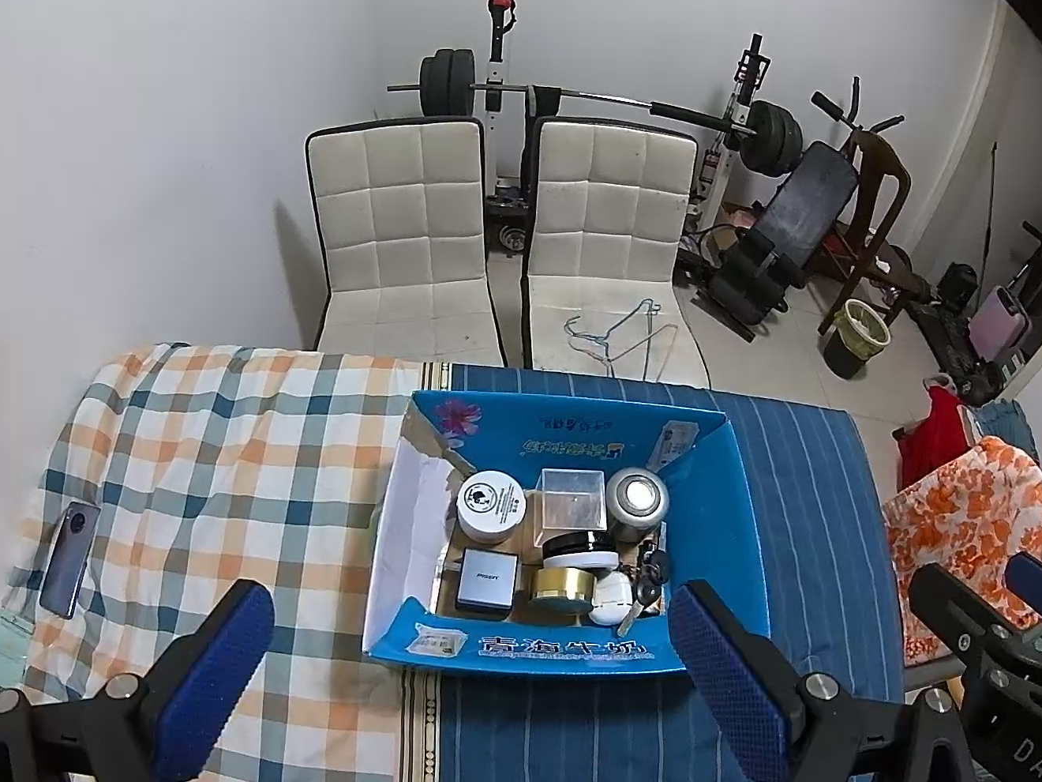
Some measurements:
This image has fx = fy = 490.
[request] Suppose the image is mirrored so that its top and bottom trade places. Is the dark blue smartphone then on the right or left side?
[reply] Left
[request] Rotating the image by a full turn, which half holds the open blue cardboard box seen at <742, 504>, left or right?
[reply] Right
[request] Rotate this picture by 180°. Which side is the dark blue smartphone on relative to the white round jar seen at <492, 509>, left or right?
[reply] Right
